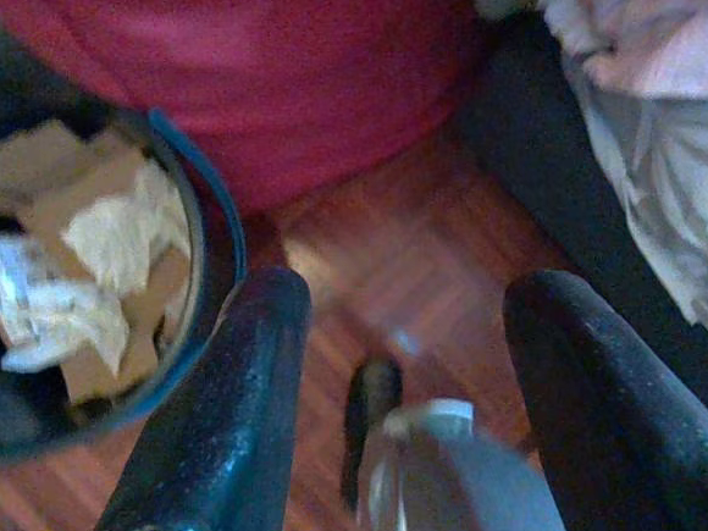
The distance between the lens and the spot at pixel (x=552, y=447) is 0.082 metres.
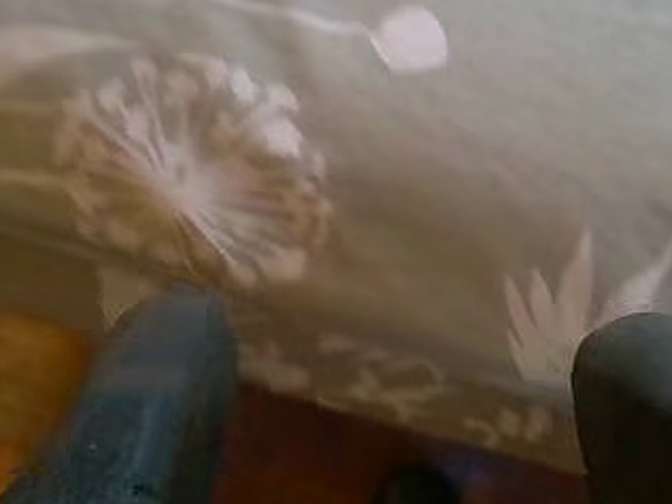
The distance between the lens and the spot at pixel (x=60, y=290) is 0.334 metres.
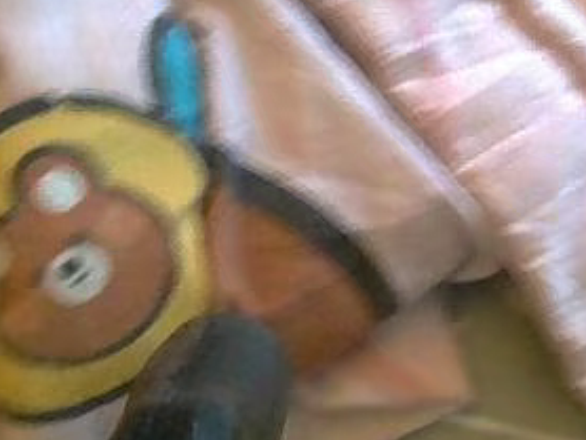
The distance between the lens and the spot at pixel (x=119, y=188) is 0.214 metres.
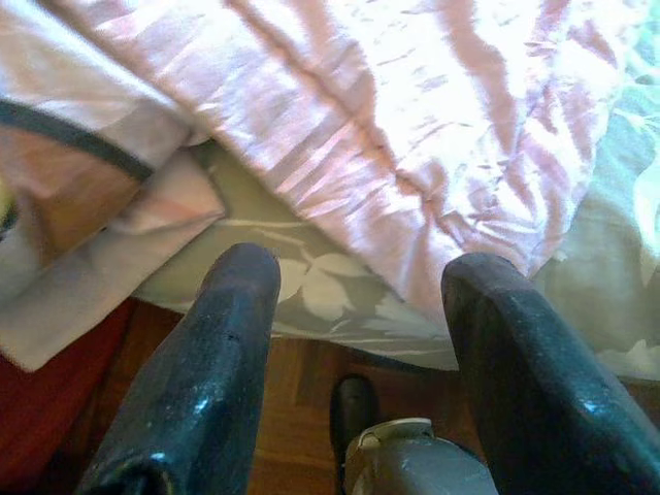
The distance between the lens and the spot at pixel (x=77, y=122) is 0.174 metres.
